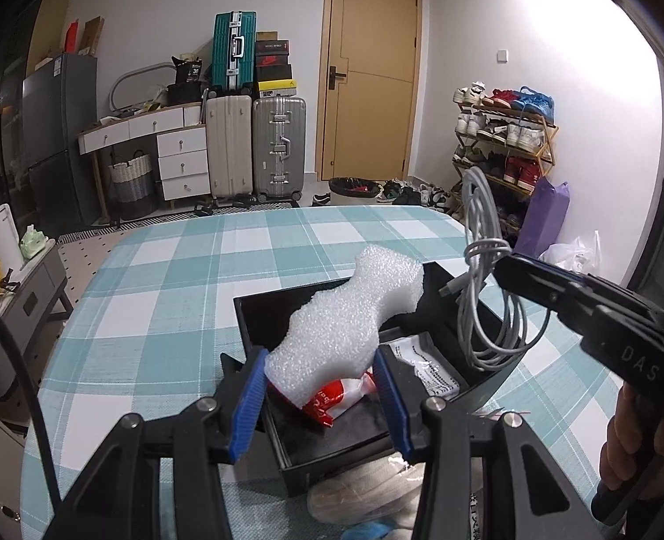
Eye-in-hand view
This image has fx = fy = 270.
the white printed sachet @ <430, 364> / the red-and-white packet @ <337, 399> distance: 93 millimeters
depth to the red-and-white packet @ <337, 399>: 170 millimeters
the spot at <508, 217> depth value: 1285 millimeters
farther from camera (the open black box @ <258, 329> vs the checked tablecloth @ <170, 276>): The checked tablecloth
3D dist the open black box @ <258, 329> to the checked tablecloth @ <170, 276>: 202 millimeters
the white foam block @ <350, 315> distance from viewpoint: 120 millimeters
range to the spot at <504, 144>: 1165 millimeters
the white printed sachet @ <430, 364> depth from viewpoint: 215 millimeters
